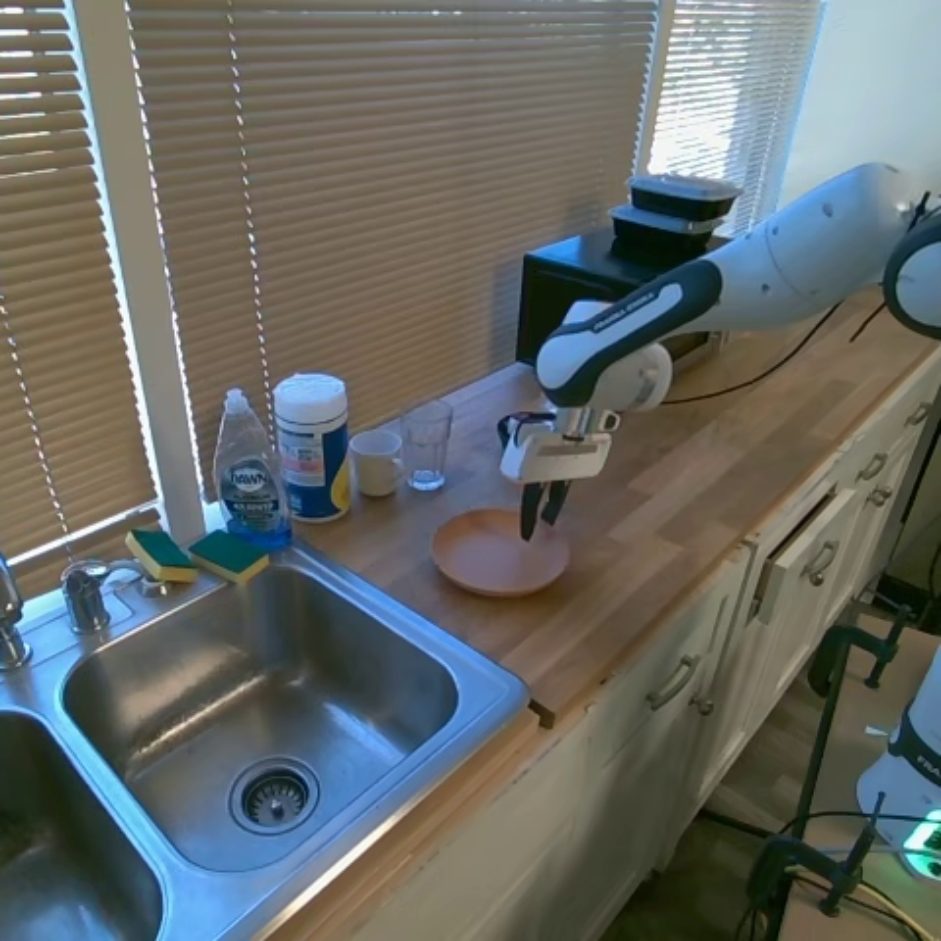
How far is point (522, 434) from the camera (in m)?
1.047
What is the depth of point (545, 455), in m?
1.075
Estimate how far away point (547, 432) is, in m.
1.059
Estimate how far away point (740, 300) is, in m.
0.789
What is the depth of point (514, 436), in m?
1.043
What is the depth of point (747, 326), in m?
0.815
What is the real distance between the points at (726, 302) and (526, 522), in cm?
43.6
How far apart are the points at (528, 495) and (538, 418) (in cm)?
11.9
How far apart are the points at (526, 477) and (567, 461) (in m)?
0.085
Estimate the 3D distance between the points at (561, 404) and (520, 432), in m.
0.104
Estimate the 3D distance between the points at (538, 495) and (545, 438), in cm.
9.3
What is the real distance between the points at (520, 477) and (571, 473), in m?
0.112
